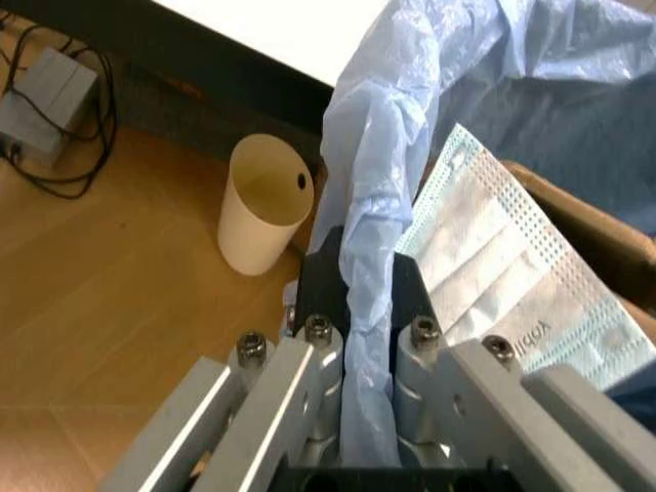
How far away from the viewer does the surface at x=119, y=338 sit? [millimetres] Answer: 749
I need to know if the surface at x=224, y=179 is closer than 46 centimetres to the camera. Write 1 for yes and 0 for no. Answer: 0
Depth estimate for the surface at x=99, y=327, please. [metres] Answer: 0.738
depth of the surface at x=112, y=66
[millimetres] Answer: 940
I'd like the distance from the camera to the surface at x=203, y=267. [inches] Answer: 35.7
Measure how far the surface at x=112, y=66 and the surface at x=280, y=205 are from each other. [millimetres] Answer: 562
